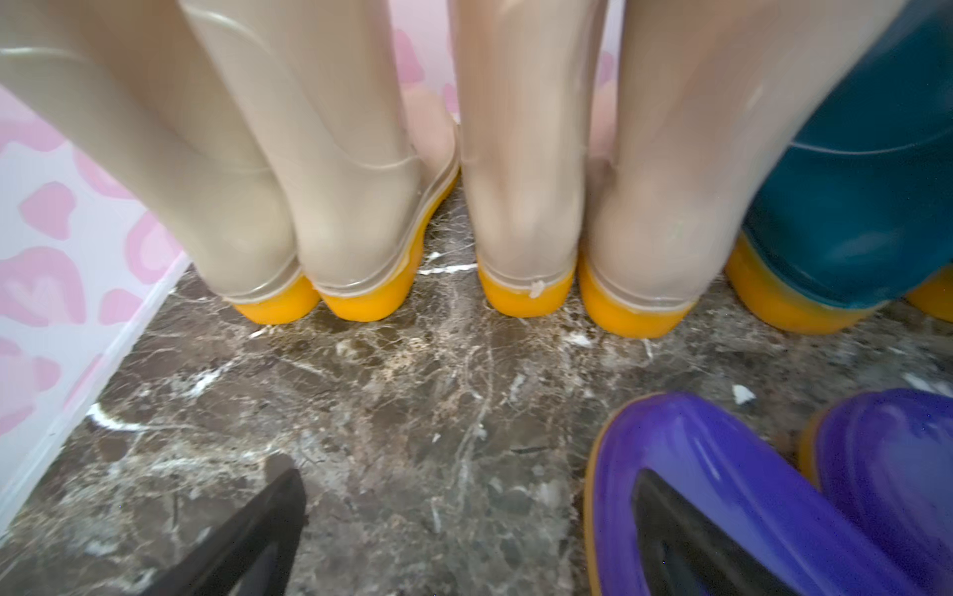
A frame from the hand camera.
How far must the jaws travel forward to reach the level of the beige heels at 525,288 in centimeters?
Answer:
10.6 centimeters from the fingertips.
How far should you strafe to line up with the beige heels at 525,288 in centimeters?
Answer:
3.4 centimeters right, more or less.
What up/down adjustment of the end effector, in its own frame, centers it on the beige heels at 525,288 in centimeters?
Answer:
Nudge it 0.8 centimeters up.
